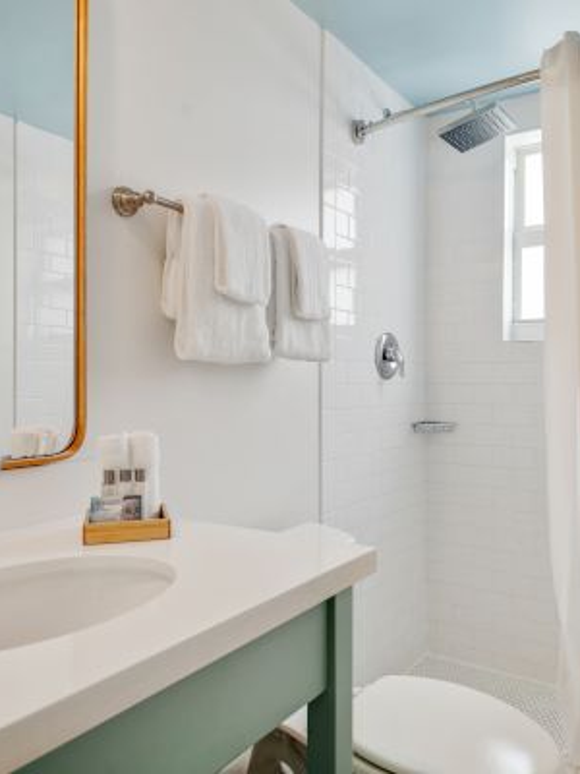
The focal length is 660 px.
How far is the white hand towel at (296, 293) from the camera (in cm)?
168.1
